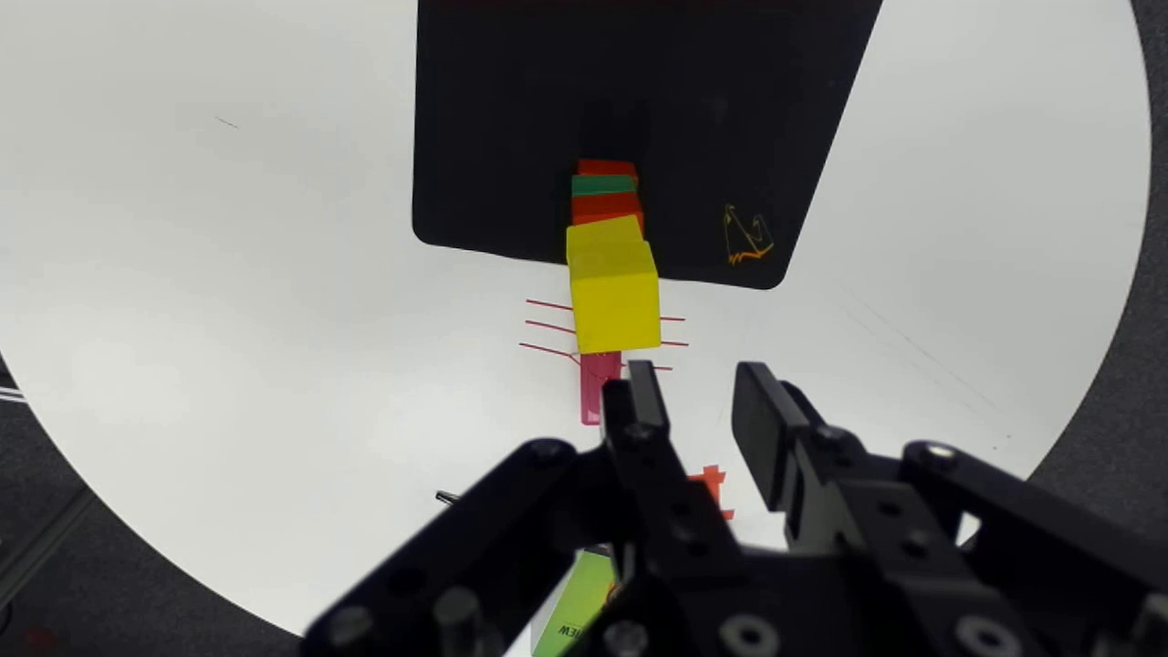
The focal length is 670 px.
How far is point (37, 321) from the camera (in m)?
0.663
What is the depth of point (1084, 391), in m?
0.722
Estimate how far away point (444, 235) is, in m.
0.623
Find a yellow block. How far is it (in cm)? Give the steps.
Position in the image: (610, 265)
Edge pixels: (571, 296), (657, 289)
Size in the image = sqrt((657 - 571)**2 + (296 - 289)**2) = 86 px
Actual size ~ 4.5 cm
Distance from the camera = focal length * actual size / size in the image = 670 * 4.5 / 86 = 35.1 cm
